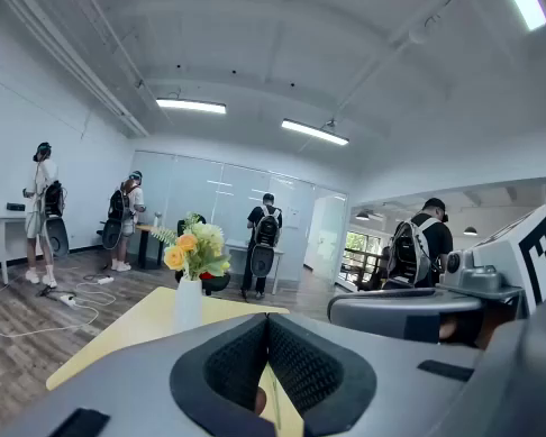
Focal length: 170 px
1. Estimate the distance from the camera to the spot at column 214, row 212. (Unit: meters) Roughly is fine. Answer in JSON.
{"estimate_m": 3.7}
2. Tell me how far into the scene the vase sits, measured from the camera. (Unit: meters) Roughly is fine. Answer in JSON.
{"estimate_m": 0.3}
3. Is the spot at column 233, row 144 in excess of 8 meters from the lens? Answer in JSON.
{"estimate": false}
